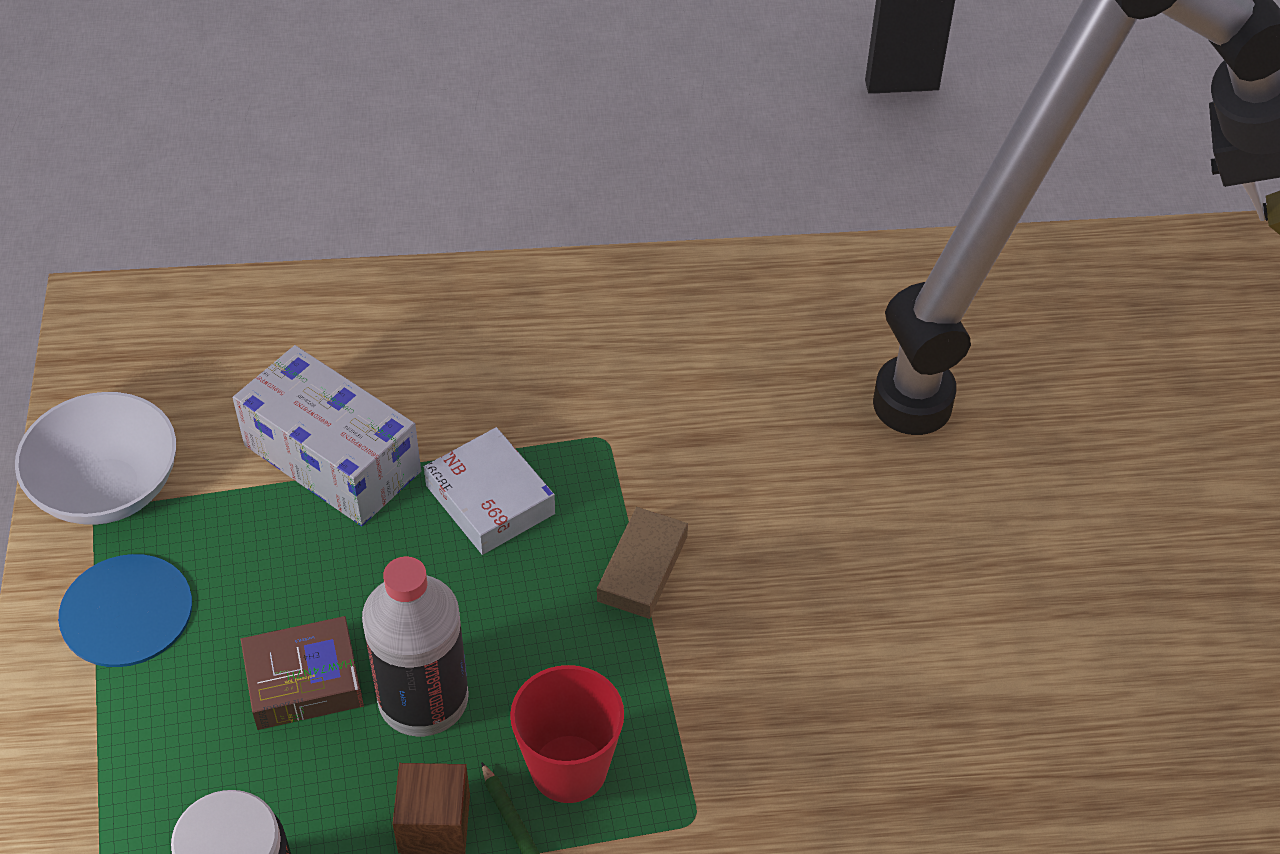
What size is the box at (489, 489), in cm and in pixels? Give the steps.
Real size: about 9.2 cm
Edge pixels: (457, 448), (523, 531)
Apparent size = sqrt((523 - 457)^2 + (531 - 448)^2) = 106 px
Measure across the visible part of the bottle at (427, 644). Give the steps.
Real size: about 6.8 cm
Edge pixels: (368, 653), (462, 639)
Apparent size = sqrt((462 - 368)^2 + (653 - 639)^2) = 95 px
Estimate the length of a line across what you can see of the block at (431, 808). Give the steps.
Real size: about 5.3 cm
Edge pixels: (394, 808), (468, 808)
Apparent size = 468 - 394 = 74 px
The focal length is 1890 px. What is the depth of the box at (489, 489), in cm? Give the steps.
Depth = focal length * real size / apparent size = 1890 * 9.2 / 106 = 164.0 cm
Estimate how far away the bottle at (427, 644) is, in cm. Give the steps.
Depth = focal length * real size / apparent size = 1890 * 6.8 / 95 = 135.3 cm
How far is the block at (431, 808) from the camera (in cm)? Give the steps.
Depth = focal length * real size / apparent size = 1890 * 5.3 / 74 = 135.4 cm
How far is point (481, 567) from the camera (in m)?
1.533
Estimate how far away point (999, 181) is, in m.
1.439
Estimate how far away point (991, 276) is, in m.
1.744
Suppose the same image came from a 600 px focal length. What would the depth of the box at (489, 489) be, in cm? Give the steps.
Depth = focal length * real size / apparent size = 600 * 9.2 / 106 = 52.1 cm
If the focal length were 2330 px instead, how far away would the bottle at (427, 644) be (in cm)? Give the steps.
Depth = focal length * real size / apparent size = 2330 * 6.8 / 95 = 166.8 cm
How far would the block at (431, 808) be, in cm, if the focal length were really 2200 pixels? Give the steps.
Depth = focal length * real size / apparent size = 2200 * 5.3 / 74 = 157.6 cm
